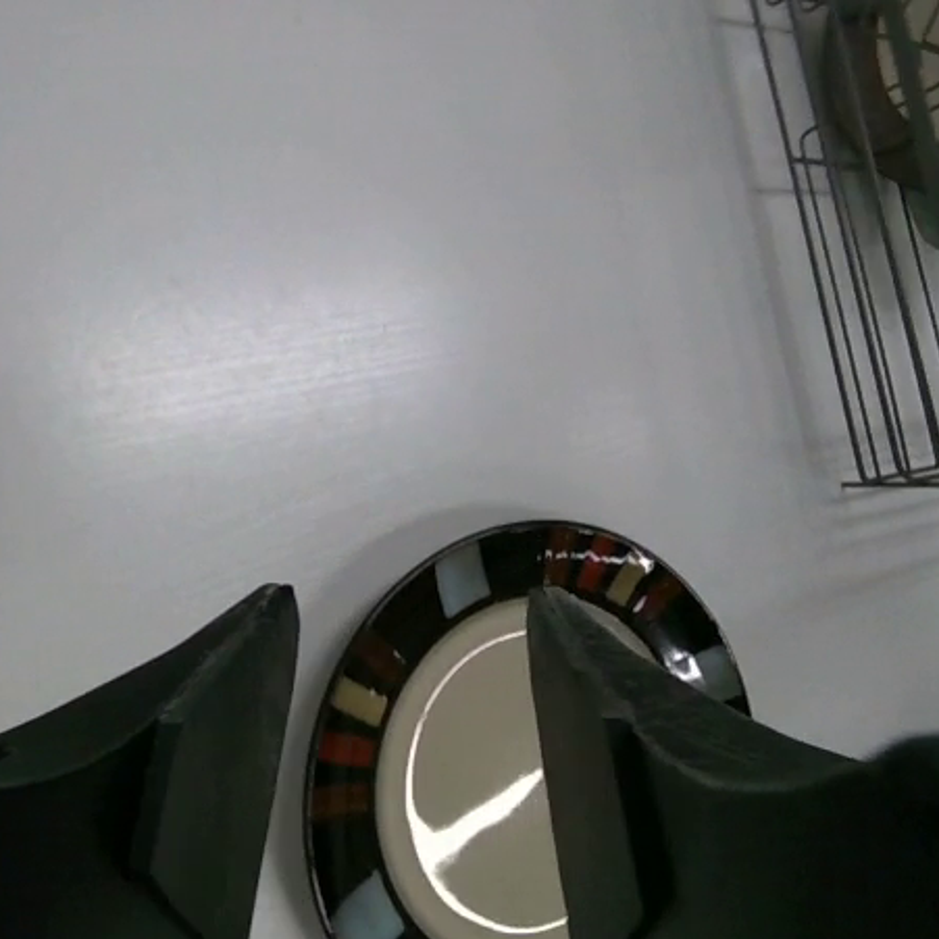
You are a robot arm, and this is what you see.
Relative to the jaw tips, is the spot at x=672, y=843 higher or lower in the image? Lower
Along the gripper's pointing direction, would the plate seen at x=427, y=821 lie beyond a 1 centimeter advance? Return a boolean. True
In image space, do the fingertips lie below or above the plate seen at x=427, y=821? Above
